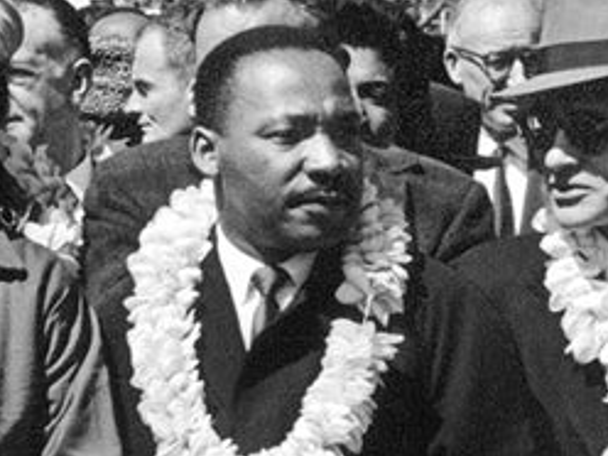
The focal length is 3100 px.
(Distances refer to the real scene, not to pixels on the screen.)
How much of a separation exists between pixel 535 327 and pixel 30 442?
944mm

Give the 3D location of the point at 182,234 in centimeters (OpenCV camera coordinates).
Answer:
(-20, 1, 518)

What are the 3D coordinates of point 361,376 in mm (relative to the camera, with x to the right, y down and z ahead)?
(90, 234, 4943)

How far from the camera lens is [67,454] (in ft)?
16.3

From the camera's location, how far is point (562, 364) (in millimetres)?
5360

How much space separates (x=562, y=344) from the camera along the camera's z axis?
5.37m

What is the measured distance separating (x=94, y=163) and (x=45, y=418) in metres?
2.96

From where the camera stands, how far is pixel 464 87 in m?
9.18

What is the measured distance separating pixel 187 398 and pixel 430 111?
12.4ft

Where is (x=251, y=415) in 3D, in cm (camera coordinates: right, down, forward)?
(-8, 30, 503)

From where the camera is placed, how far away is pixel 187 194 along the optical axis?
5.30m

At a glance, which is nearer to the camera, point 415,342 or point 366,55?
point 415,342

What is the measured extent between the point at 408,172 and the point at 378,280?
2.17 m

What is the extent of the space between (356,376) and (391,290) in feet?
0.56

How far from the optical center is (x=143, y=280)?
5159 mm

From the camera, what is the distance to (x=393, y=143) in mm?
8080

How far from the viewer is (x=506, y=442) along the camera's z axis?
5030 millimetres

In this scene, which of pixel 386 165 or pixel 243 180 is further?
pixel 386 165

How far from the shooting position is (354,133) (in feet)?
16.9

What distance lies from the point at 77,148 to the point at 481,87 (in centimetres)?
114

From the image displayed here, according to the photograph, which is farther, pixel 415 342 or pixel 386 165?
pixel 386 165
